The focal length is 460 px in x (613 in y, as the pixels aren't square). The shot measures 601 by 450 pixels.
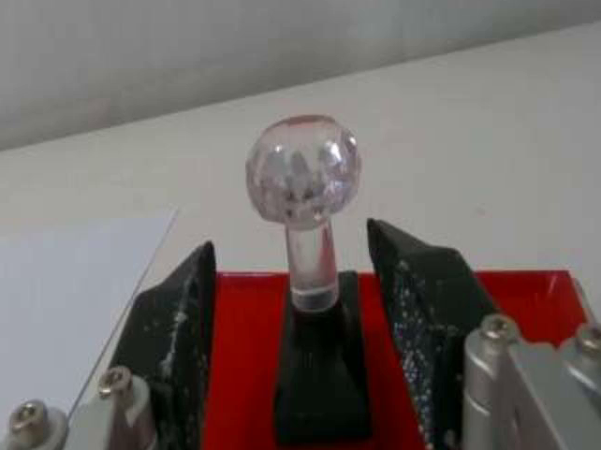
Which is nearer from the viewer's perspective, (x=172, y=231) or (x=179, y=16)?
(x=172, y=231)

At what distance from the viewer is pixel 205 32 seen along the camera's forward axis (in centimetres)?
49.0

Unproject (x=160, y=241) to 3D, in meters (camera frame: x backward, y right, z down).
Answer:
(-0.289, -0.091, 0.008)

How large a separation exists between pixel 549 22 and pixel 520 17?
0.033m

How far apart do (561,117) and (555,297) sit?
0.590 feet

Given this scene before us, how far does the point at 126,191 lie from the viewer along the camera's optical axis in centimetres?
35.3

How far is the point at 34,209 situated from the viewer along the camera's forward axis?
35.7cm

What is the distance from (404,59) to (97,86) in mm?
351

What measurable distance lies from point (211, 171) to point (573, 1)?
1.333ft

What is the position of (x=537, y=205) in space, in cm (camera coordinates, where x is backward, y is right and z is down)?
(-24.4, 12.3, -0.8)

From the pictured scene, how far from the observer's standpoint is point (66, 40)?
0.492 meters

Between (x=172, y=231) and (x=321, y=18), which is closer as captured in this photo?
(x=172, y=231)

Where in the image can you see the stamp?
(320, 326)

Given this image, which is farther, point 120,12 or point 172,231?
point 120,12

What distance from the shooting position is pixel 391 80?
45.4cm

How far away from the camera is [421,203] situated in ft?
0.875

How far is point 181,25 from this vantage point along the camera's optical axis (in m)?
0.487

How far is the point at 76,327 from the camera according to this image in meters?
0.233
